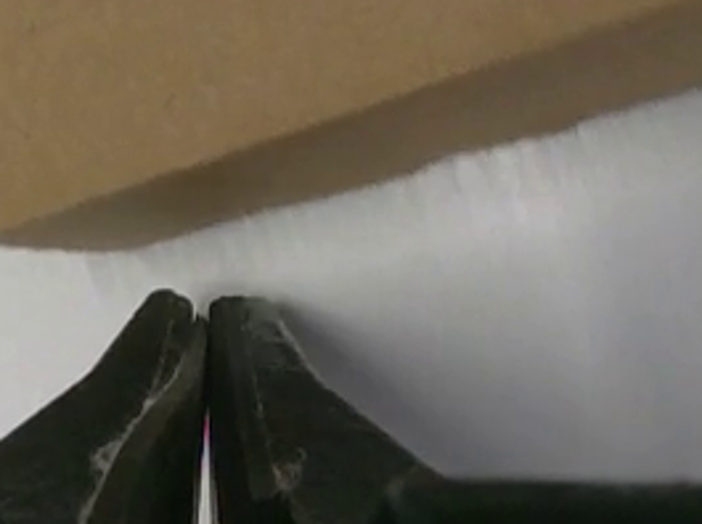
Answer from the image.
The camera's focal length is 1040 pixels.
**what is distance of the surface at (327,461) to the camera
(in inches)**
Maybe 3.4 in.

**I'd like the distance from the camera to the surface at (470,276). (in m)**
It's roughly 0.135 m from the lens.

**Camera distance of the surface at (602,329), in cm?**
Estimated at 12.9 cm.

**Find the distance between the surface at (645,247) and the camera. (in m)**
The surface at (645,247) sits about 0.125 m away.

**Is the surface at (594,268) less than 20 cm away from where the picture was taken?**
Yes.

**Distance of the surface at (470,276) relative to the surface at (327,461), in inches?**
It comes to 2.1 in.

